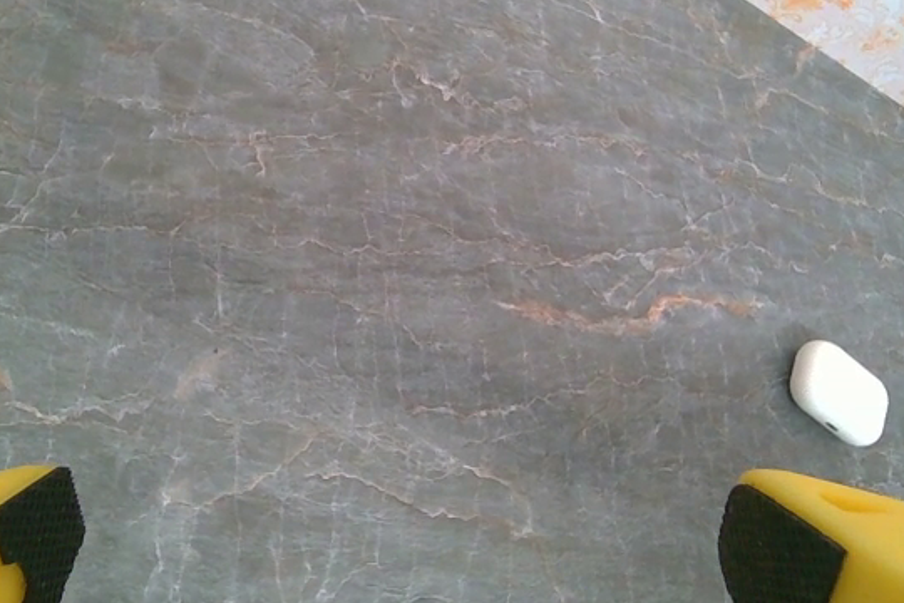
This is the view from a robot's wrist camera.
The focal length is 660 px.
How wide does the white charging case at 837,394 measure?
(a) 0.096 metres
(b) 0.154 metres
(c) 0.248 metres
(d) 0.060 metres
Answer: (d)
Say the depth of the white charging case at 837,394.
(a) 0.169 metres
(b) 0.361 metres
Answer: (b)
